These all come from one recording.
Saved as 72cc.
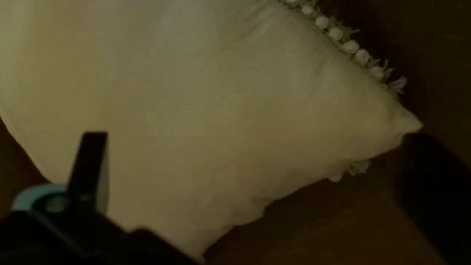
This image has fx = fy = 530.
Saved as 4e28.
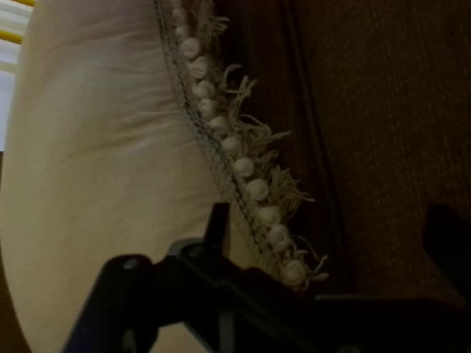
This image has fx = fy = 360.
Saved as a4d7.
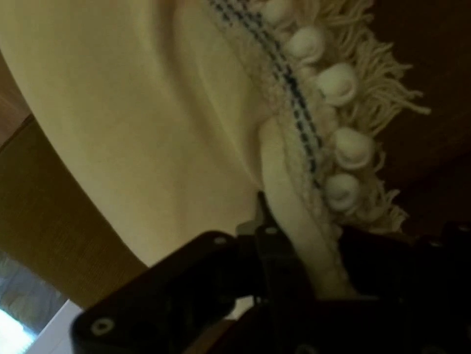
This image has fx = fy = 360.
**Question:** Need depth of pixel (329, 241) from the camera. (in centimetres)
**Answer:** 12.4

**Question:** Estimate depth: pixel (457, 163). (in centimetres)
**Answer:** 42.0

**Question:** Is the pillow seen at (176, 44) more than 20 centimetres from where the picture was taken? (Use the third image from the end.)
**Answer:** Yes.

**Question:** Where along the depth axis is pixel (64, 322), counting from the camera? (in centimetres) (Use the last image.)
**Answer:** 284.7

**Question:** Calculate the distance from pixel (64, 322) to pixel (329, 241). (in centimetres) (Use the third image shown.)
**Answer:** 328.3

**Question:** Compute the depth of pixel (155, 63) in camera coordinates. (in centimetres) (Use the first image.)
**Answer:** 52.3

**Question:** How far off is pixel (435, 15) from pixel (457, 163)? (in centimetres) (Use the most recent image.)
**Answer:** 17.1

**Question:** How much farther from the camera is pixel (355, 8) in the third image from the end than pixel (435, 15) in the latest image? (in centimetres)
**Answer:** 26.6

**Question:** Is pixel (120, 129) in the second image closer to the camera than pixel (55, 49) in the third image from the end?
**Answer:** Yes.

